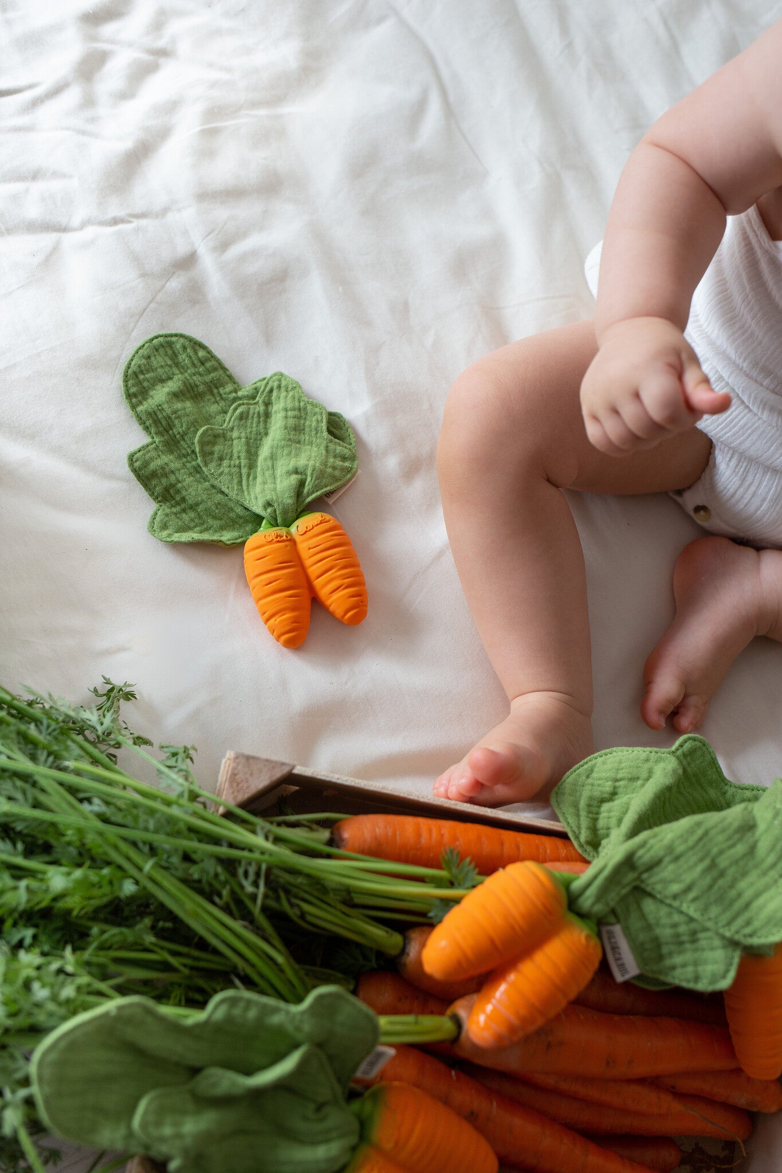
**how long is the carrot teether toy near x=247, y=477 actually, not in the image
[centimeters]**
14.6

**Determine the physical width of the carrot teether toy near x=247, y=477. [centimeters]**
9.0

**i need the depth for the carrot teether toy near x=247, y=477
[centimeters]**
49.7

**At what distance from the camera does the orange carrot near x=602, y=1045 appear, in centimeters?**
39.2

